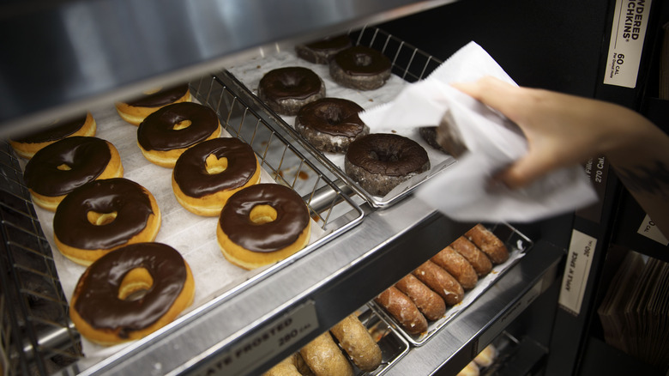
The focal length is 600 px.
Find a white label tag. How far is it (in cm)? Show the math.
Pixel: (576, 271)
Endpoints: (569, 311), (584, 233)
Apparent size = √((584 − 569)² + (311 − 233)²) = 79 px
Real size ≈ 8.6 cm
Distance from the camera = focal length × real size ÷ apparent size = 600 × 8.6 ÷ 79 = 65.3 cm
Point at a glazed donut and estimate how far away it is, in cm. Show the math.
Pixel: (122, 290)
Endpoints: (72, 321), (188, 265)
Apparent size = √((188 − 72)² + (321 − 265)²) = 129 px
Real size ≈ 9.4 cm
Distance from the camera = focal length × real size ÷ apparent size = 600 × 9.4 ÷ 129 = 43.7 cm
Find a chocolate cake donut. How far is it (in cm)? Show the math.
Pixel: (384, 161)
Endpoints: (344, 165), (428, 158)
Apparent size = √((428 − 344)² + (165 − 158)²) = 84 px
Real size ≈ 8.0 cm
Distance from the camera = focal length × real size ÷ apparent size = 600 × 8.0 ÷ 84 = 57.1 cm
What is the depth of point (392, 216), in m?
0.497
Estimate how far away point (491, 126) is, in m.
0.384
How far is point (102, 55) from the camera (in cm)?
27.9
